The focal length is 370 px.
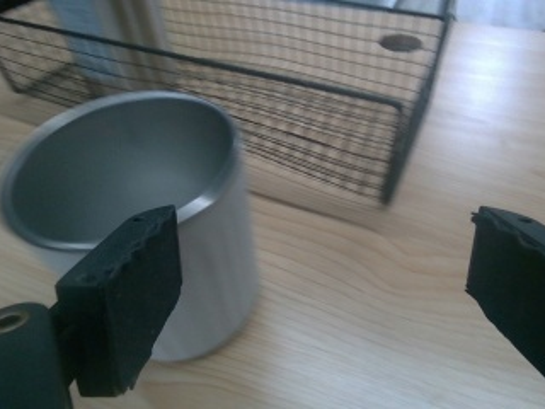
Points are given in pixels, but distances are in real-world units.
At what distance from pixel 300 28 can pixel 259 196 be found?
294 mm

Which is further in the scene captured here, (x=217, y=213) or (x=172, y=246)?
(x=217, y=213)

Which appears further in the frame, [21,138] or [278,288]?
[21,138]

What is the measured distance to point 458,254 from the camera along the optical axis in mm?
219

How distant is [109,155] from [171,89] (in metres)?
0.22

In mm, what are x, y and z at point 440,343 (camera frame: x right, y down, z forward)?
(86, 71, 184)

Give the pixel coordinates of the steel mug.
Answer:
(131,205)

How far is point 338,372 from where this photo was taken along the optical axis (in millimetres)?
178

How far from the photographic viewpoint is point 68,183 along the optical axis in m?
0.16

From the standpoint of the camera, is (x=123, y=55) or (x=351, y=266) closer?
(x=351, y=266)

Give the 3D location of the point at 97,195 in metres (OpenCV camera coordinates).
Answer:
(-0.080, -0.004, 0.174)

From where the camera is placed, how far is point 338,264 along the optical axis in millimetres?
221

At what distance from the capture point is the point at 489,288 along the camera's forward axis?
0.267 feet

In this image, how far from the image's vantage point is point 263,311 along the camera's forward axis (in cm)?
20.4

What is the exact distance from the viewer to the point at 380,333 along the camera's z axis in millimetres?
191

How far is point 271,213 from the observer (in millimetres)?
252

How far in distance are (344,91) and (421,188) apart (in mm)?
98

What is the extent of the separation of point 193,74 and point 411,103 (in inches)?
8.78
